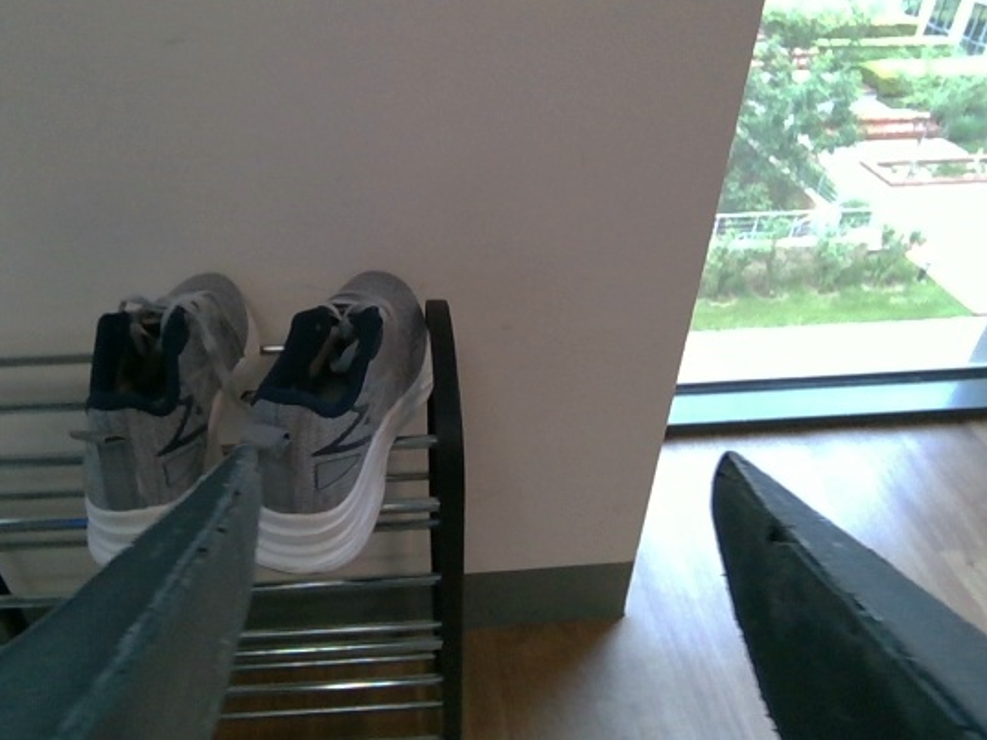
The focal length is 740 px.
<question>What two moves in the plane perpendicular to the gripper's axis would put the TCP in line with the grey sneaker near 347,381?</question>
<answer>left: 59 mm, down: 198 mm</answer>
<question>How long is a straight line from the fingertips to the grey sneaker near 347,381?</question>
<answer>360 mm</answer>
